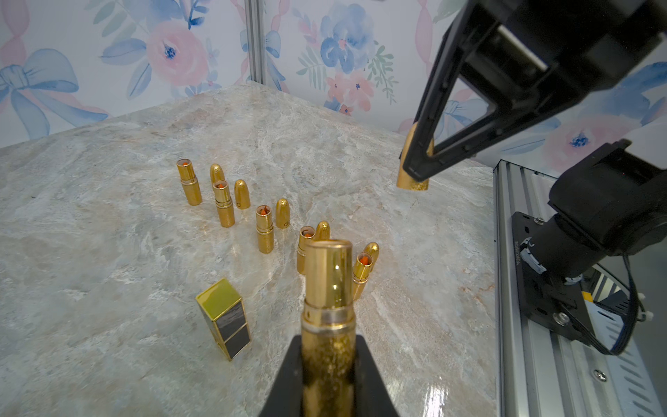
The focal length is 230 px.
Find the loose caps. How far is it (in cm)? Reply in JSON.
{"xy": [282, 214], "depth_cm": 30.7}
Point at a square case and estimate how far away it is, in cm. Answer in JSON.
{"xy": [224, 317], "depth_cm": 16.0}
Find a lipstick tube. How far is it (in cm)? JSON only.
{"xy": [328, 289], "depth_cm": 7.4}
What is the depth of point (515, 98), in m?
0.119
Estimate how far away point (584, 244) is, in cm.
26.6
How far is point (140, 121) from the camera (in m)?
0.463
